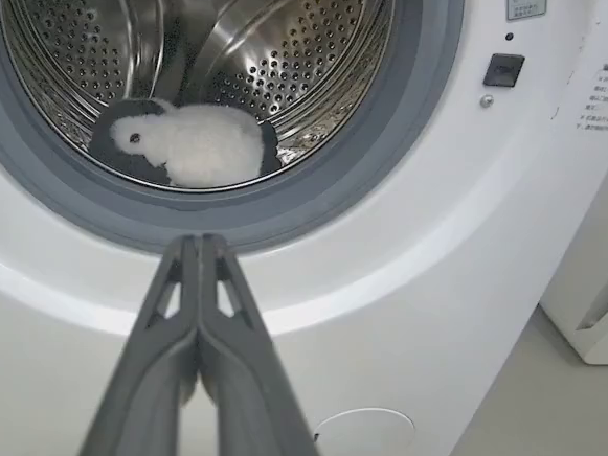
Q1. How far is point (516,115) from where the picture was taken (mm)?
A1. 398

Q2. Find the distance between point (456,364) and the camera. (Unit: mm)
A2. 519

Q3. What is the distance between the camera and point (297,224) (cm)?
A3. 41.7

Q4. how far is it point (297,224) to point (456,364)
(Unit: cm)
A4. 22.2

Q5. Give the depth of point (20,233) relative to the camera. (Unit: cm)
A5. 38.2

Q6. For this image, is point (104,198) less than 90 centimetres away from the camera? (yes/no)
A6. yes

